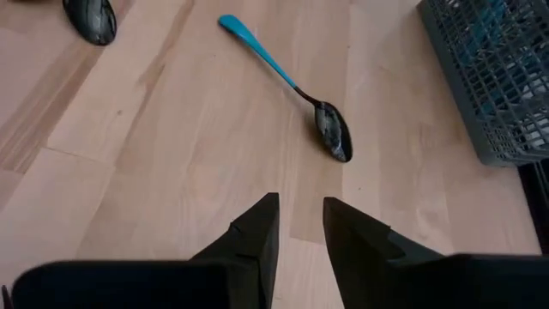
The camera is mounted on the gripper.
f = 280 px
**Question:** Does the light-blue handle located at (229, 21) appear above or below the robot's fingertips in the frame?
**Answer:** Above

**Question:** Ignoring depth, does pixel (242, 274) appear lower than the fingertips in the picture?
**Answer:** Yes

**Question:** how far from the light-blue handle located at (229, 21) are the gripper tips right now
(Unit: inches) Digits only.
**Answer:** 9.5

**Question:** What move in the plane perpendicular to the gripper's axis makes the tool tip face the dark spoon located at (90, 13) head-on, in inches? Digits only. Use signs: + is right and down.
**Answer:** (-6.3, -3.4)

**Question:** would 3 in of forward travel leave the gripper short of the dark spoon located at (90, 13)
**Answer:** Yes

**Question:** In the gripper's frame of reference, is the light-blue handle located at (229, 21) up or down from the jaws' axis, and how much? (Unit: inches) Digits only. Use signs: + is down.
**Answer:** -3.3

